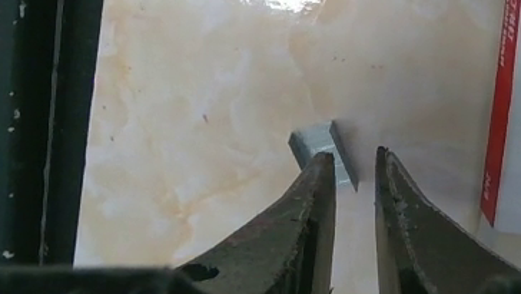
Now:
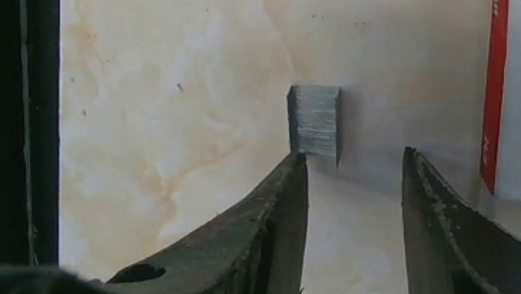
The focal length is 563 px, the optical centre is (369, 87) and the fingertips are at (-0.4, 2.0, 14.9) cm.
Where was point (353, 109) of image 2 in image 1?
[367, 144]
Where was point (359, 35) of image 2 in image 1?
[376, 77]
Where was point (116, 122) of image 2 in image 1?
[141, 148]
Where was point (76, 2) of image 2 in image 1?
[115, 36]
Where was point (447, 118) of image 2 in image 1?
[452, 155]
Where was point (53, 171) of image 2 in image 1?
[74, 192]
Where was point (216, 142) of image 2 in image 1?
[235, 170]
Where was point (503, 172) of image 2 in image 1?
[502, 207]
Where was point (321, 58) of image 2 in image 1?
[339, 96]
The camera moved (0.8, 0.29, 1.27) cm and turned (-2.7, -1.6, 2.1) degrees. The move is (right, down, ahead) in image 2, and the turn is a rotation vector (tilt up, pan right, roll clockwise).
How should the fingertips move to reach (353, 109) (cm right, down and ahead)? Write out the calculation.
Match in image 1: (367, 144)
Lens distortion: small
With the camera's turn undone = (367, 144) rotated by (2.7, 1.6, -2.1) degrees = (384, 117)
Parallax in x = 384 - 353 = 31 px
Pixels from centre = 384 - 369 = 15 px
Depth = (focal length * move right - pixels from centre * move ahead) / parallax = (563 * 0.8 - 15 * 1.27) / 31 = (450.4 - 19.05) / 31 = 431.35 / 31 = 13.9 cm
Right of the camera = (x - centre x) * depth / focal length = (353 - 369) * 13.9 / 563 = -0.4 cm
Down from the camera = (y - centre y) * depth / focal length = (109 - 87) * 13.9 / 563 = 0.5 cm
From the fingertips = (right, down, depth) - fingertips = (-0.4, 0.5, 13.9) - (-0.4, 2.0, 14.9) = (0.0, -1.5, -1.0) cm
Is that point where the fingertips would close? maybe
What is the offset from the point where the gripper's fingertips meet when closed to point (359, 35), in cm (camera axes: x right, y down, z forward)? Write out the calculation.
Match in image 1: (376, 77)
Lens distortion: small
With the camera's turn undone = (376, 77) rotated by (2.7, 1.6, -2.1) degrees = (391, 50)
Parallax in x = 391 - 359 = 32 px
Pixels from centre = 391 - 369 = 22 px
Depth = (focal length * move right - pixels from centre * move ahead) / parallax = (563 * 0.8 - 22 * 1.27) / 32 = (450.4 - 27.94) / 32 = 422.46 / 32 = 13.2 cm
Right of the camera = (x - centre x) * depth / focal length = (359 - 369) * 13.2 / 563 = -0.2 cm
Down from the camera = (y - centre y) * depth / focal length = (35 - 87) * 13.2 / 563 = -1.2 cm
From the fingertips = (right, down, depth) - fingertips = (-0.2, -1.2, 13.2) - (-0.4, 2.0, 14.9) = (0.2, -3.2, -1.7) cm
Is that point where the fingertips would close? no
